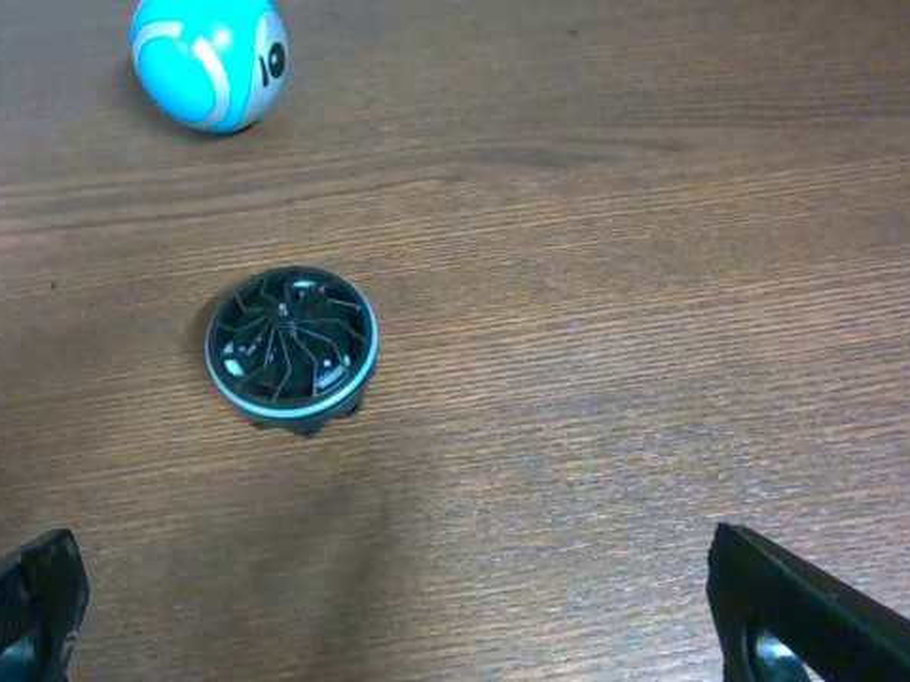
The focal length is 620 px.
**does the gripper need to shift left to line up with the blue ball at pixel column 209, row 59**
Yes

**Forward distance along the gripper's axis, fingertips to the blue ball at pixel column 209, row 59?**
Close to 17 centimeters.

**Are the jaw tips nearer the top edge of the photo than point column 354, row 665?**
Yes.

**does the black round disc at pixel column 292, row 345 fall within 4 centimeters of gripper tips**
No

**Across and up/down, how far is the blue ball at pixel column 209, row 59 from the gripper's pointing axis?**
Go 6 centimeters left and 7 centimeters up.

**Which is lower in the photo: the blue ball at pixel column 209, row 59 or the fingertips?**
The fingertips are lower in the photo.

